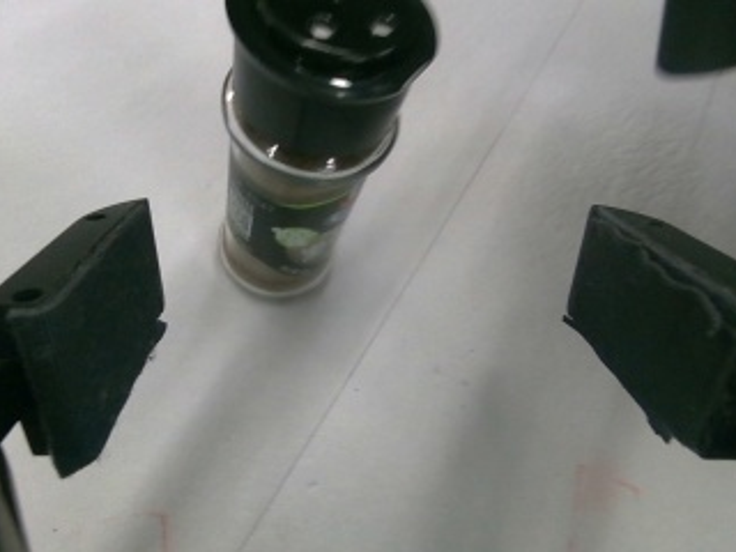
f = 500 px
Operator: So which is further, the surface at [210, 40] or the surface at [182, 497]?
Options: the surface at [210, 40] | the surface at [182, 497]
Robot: the surface at [210, 40]
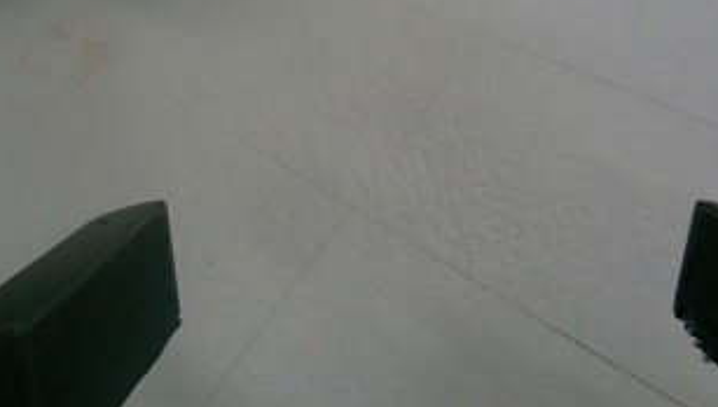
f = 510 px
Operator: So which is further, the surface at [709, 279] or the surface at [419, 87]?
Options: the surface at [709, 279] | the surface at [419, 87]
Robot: the surface at [419, 87]
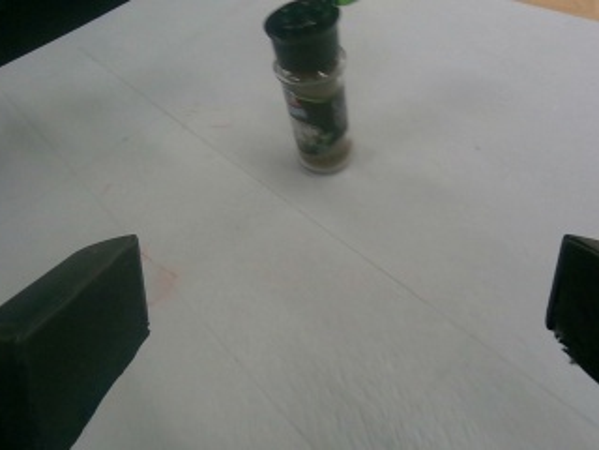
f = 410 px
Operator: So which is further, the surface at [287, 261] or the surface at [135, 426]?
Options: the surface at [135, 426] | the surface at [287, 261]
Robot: the surface at [287, 261]
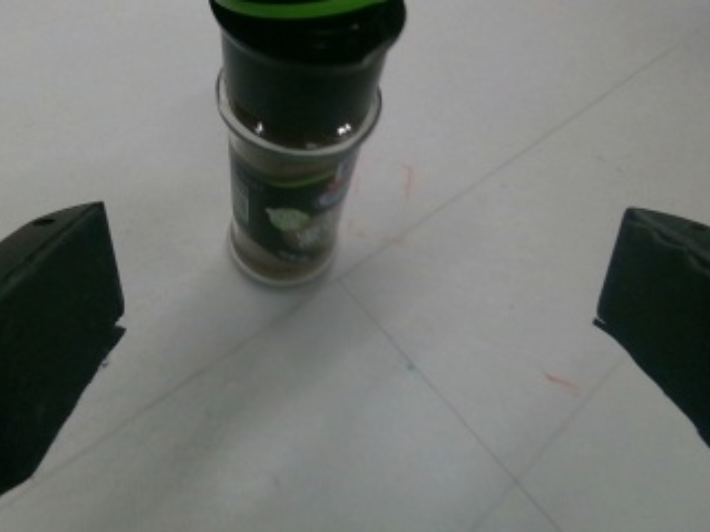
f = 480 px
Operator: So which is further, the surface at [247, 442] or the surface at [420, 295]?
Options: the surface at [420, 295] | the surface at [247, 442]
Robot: the surface at [420, 295]
